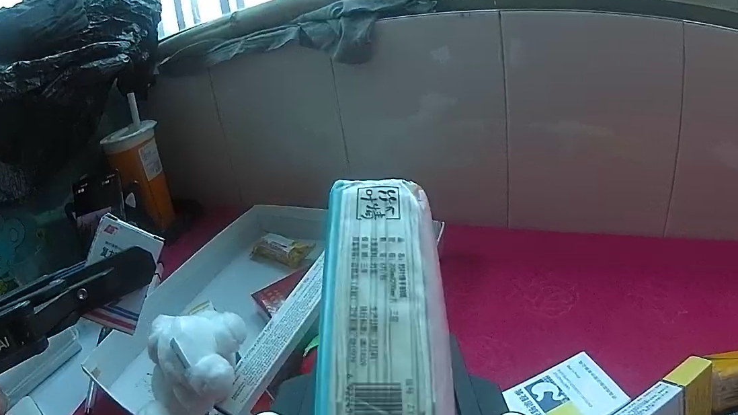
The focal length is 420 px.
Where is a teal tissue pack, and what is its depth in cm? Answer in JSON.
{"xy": [381, 325], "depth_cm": 8.4}
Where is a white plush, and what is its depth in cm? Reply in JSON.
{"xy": [193, 362], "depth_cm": 21.8}
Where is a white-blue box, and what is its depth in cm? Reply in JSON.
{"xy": [568, 393], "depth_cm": 22.0}
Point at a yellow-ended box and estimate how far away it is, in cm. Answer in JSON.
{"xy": [648, 409], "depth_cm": 18.8}
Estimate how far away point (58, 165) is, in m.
0.40
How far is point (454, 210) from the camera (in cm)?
50.2
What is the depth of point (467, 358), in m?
0.32
